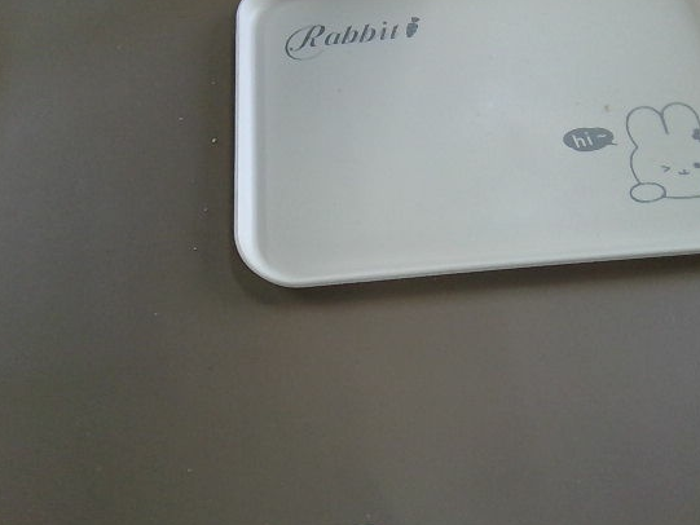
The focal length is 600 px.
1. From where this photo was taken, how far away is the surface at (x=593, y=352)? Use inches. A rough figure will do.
The depth is 12 in.
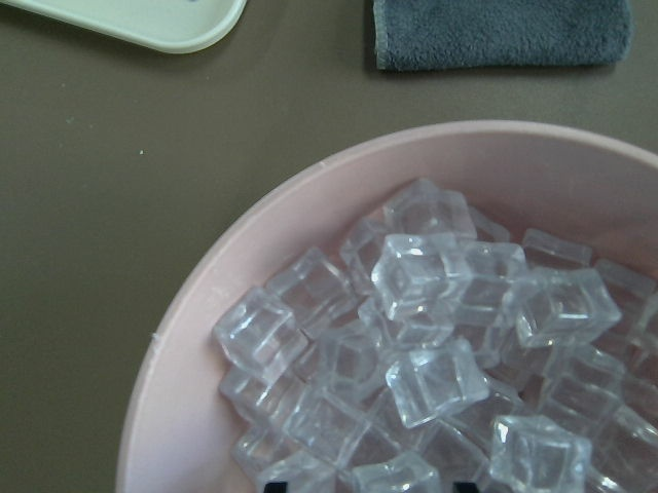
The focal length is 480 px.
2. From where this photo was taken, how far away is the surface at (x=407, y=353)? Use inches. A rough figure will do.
The depth is 6 in.
